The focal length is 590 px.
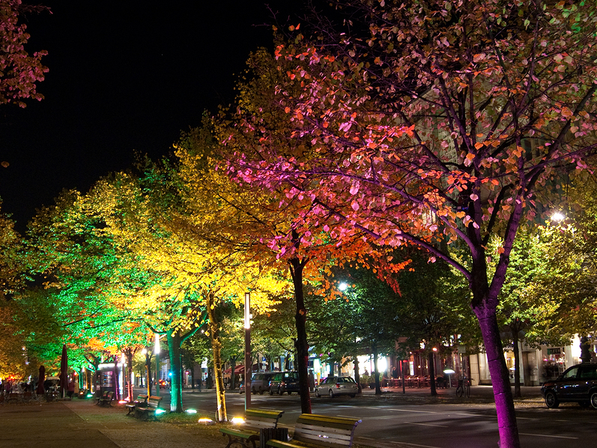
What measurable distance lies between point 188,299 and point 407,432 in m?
10.1

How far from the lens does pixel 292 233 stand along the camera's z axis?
15523 millimetres

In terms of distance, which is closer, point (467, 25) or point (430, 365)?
point (467, 25)

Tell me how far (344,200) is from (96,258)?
18.3 metres

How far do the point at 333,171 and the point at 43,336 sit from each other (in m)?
35.9

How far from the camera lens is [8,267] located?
90.4 feet

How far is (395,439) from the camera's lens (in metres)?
16.4

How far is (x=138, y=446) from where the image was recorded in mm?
14284

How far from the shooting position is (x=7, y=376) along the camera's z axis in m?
69.9

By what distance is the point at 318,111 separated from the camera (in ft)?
36.9

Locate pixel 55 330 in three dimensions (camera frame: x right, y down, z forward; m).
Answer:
(-13.86, 6.10, 33.47)

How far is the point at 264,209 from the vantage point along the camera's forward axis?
15.2 meters

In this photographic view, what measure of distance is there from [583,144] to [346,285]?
111 ft

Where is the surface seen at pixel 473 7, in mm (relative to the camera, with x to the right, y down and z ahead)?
(2924, -3619, 9892)

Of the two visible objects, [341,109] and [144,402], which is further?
[144,402]

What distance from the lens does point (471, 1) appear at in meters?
9.61

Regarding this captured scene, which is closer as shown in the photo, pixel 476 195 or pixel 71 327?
pixel 476 195

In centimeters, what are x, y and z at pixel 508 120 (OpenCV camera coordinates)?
(388, -192, 1098)

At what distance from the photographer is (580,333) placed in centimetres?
2597

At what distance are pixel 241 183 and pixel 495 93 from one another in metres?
7.61

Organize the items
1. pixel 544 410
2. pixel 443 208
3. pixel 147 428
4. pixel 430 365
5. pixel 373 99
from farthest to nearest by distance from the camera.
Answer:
1. pixel 430 365
2. pixel 544 410
3. pixel 147 428
4. pixel 373 99
5. pixel 443 208

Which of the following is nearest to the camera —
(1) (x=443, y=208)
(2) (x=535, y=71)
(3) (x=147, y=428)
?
(1) (x=443, y=208)

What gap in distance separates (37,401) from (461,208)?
148 feet
